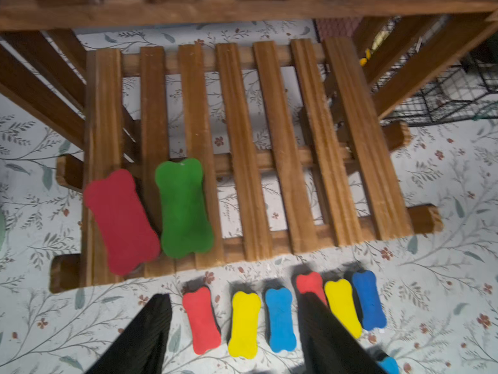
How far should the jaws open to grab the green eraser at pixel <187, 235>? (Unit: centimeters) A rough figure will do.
3 centimeters
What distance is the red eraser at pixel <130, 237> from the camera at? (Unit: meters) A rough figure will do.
0.16 meters
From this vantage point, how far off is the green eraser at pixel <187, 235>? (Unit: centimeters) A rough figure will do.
16 centimeters
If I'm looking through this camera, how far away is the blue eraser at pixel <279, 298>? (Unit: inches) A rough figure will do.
11 inches
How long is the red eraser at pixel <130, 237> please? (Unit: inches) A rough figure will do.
3 inches
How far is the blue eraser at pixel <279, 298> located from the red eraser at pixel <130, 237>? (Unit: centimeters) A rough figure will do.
22 centimeters
